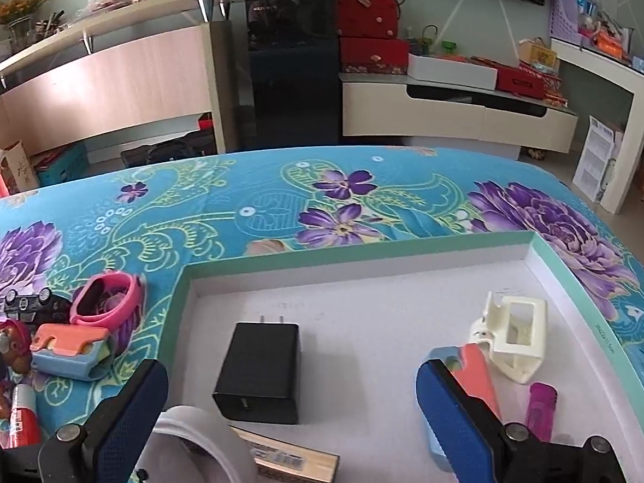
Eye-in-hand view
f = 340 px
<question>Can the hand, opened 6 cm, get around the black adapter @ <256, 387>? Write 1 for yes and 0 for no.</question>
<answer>1</answer>
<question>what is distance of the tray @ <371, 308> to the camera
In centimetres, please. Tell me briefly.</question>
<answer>The tray @ <371, 308> sits 22.4 cm from the camera.</answer>
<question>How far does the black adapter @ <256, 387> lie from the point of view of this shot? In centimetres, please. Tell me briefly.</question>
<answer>The camera sees the black adapter @ <256, 387> at a depth of 15.6 cm.</answer>
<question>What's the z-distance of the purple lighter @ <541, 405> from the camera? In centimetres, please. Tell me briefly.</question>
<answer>Seen from the camera, the purple lighter @ <541, 405> lies at a depth of 14.1 cm.</answer>
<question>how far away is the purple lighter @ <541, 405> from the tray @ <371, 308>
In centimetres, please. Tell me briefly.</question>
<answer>The tray @ <371, 308> and the purple lighter @ <541, 405> are 13.2 cm apart.</answer>
